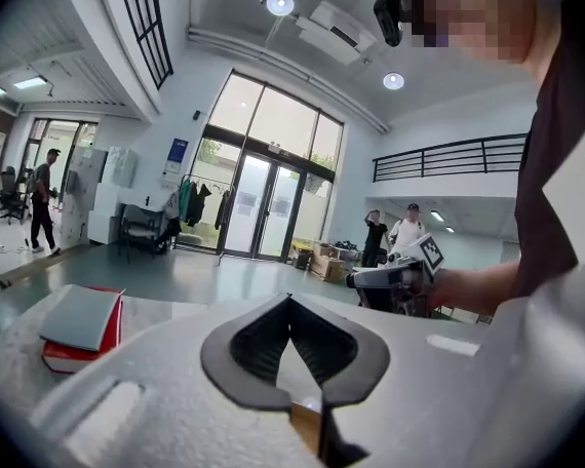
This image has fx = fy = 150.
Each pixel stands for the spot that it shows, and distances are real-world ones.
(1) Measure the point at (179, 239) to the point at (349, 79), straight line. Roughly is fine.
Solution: 6.2 meters.
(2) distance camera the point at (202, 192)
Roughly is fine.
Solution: 2.6 meters.
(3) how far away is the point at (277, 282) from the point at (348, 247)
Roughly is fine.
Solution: 2.1 meters.
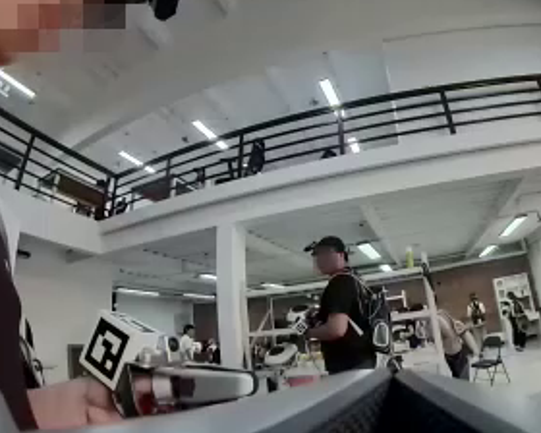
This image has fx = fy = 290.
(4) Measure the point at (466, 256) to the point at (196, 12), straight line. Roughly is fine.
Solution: 7.0 meters.
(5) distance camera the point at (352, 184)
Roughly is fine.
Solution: 2.9 meters.
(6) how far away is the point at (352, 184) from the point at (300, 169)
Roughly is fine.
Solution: 0.6 meters.
